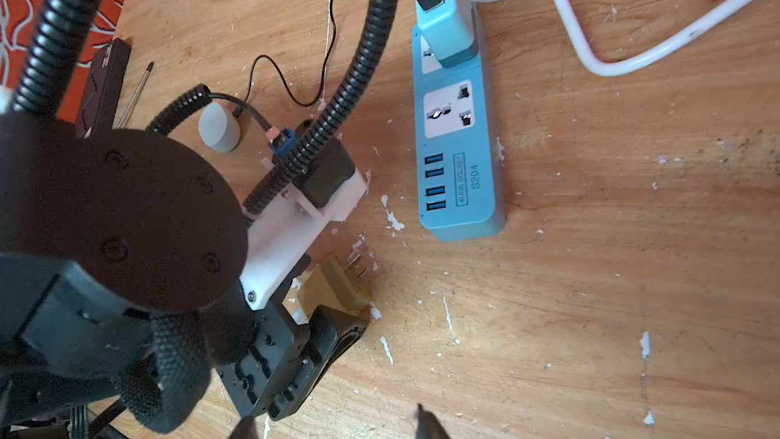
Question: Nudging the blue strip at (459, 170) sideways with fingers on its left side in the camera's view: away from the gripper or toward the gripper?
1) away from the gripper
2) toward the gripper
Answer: 1)

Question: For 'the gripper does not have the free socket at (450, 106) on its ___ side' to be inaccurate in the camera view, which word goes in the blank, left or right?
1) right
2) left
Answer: 1)

